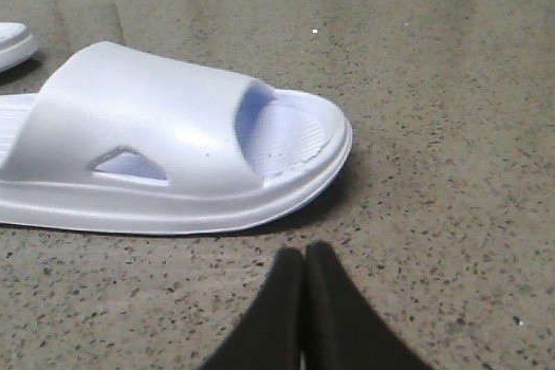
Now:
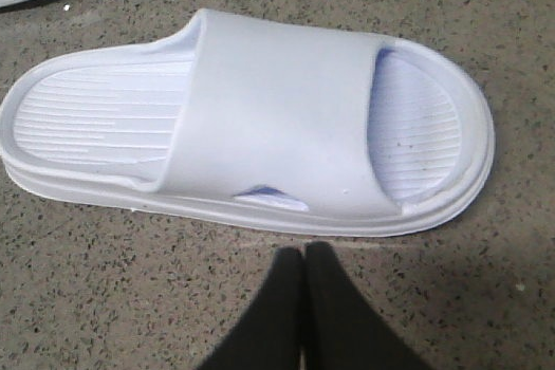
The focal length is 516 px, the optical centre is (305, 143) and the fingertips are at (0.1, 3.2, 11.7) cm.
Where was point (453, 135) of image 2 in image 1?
[317, 140]
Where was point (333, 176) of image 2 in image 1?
[197, 140]
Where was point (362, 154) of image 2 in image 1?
[228, 129]
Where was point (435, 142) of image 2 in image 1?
[301, 148]
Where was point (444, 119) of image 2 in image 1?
[311, 133]
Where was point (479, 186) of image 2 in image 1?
[338, 165]
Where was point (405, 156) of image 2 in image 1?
[274, 162]
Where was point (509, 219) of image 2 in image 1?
[370, 218]
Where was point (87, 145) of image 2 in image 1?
out of view
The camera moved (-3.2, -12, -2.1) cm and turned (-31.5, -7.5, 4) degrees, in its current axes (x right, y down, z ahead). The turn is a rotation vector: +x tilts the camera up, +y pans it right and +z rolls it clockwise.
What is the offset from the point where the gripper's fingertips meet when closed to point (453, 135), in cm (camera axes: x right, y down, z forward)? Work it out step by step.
Same point in image 1: (317, 140)
Lens distortion: small
With the camera's turn undone = (317, 140) rotated by (31.5, 7.5, -4) degrees = (384, -184)
Disparity in y = -184 - 135 = -319 px
Pixels from centre = -184 - 143 = -327 px
Depth = (focal length * move down - pixels from centre * move ahead) / disparity = (516 * (-12) - (-327) * (-2.1)) / (-319) = (-6192 - 686.7) / (-319) = -6878.7 / (-319) = 21.6 cm
Right of the camera = (x - centre x) * depth / focal length = (453 - 305) * 21.6 / 516 = 6.2 cm
Down from the camera = (y - centre y) * depth / focal length = (135 - 143) * 21.6 / 516 = -0.3 cm
From the fingertips = (right, down, depth) - fingertips = (6.2, -0.3, 21.6) - (0.1, 3.2, 11.7) = (6.1, -3.5, 9.9) cm
Between the fingers? no
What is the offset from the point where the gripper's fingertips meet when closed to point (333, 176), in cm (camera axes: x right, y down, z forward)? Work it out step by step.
Same point in image 1: (197, 140)
Lens distortion: small
With the camera's turn undone = (197, 140) rotated by (31.5, 7.5, -4) degrees = (244, -167)
Disparity in y = -167 - 176 = -343 px
Pixels from centre = -167 - 143 = -310 px
Depth = (focal length * move down - pixels from centre * move ahead) / disparity = (516 * (-12) - (-310) * (-2.1)) / (-343) = (-6192 - 651) / (-343) = -6843 / (-343) = 20.0 cm
Right of the camera = (x - centre x) * depth / focal length = (333 - 305) * 20.0 / 516 = 1.1 cm
Down from the camera = (y - centre y) * depth / focal length = (176 - 143) * 20.0 / 516 = 1.3 cm
From the fingertips = (right, down, depth) - fingertips = (1.1, 1.3, 20.0) - (0.1, 3.2, 11.7) = (1.0, -1.9, 8.3) cm
Between the fingers? no
